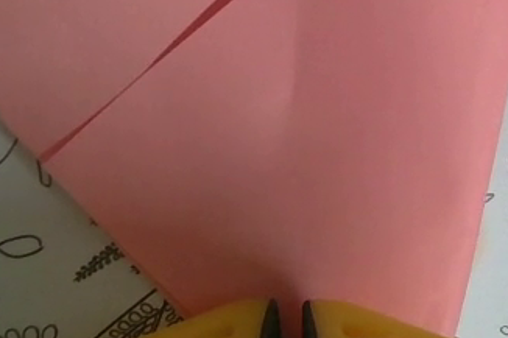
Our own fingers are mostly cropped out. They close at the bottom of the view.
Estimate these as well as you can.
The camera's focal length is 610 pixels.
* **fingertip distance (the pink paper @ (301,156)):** 2.6 centimetres
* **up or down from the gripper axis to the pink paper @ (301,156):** up
